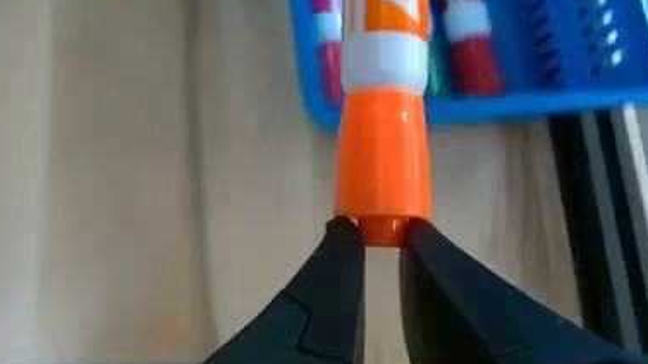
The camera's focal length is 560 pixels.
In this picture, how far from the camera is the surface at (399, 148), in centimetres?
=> Approximately 10.1 centimetres.
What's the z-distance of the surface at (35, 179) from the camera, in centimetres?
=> 17.8 centimetres or so.
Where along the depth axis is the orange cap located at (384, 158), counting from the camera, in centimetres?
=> Around 10.0 centimetres.
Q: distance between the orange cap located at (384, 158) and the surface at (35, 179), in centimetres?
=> Looks like 12.9 centimetres.
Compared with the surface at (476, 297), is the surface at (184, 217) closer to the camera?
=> nope
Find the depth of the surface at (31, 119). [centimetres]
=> 18.2 centimetres from the camera.
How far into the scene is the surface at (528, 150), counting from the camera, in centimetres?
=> Roughly 21.2 centimetres from the viewpoint.
